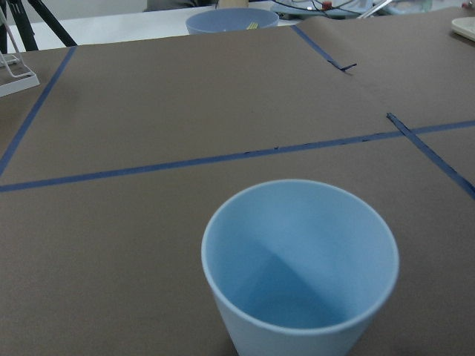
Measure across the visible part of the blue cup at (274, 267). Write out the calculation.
Actual size ≈ 7.3 cm
Opposite edges: (202, 267), (398, 267)
Apparent size = 398 − 202 = 196 px
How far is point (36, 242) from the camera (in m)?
0.26
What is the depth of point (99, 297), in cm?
21.8
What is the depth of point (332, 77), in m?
0.46
